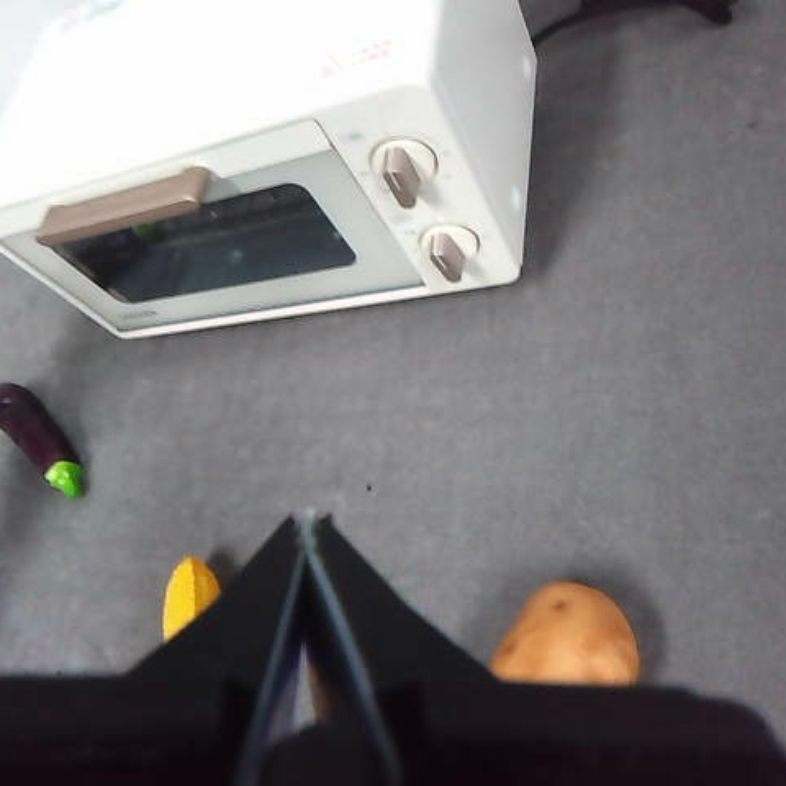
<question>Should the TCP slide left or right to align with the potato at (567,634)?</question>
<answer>Right</answer>
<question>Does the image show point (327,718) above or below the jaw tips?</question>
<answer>Below</answer>
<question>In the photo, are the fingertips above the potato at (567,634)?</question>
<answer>Yes</answer>
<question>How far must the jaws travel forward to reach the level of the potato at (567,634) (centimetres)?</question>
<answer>17.1 cm</answer>
